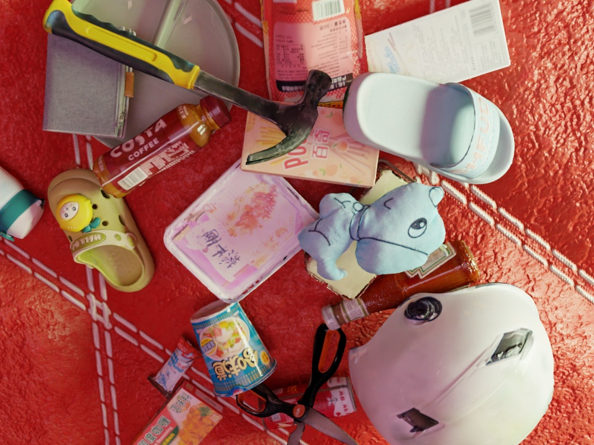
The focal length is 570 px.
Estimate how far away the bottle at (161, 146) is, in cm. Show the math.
Opposite edges: (100, 186), (225, 105)
True size across the view: about 18.0 cm
Apparent size = sqrt((225 - 100)^2 + (186 - 105)^2) = 149 px
Distance = focal length * true size / apparent size = 570 * 18.0 / 149 = 68.9 cm
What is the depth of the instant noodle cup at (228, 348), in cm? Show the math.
Opposite edges: (219, 300), (250, 389)
True size across the view: about 13.0 cm
Apparent size = sqrt((250 - 219)^2 + (389 - 300)^2) = 94 px
Distance = focal length * true size / apparent size = 570 * 13.0 / 94 = 78.8 cm
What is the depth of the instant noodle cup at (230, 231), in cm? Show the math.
Opposite edges: (194, 276), (291, 185)
True size across the view: about 17.3 cm
Apparent size = sqrt((291 - 194)^2 + (276 - 185)^2) = 133 px
Distance = focal length * true size / apparent size = 570 * 17.3 / 133 = 74.1 cm
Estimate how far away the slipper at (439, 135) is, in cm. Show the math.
Opposite edges: (348, 87), (513, 154)
True size across the view: about 19.9 cm
Apparent size = sqrt((513 - 348)^2 + (154 - 87)^2) = 178 px
Distance = focal length * true size / apparent size = 570 * 19.9 / 178 = 63.7 cm
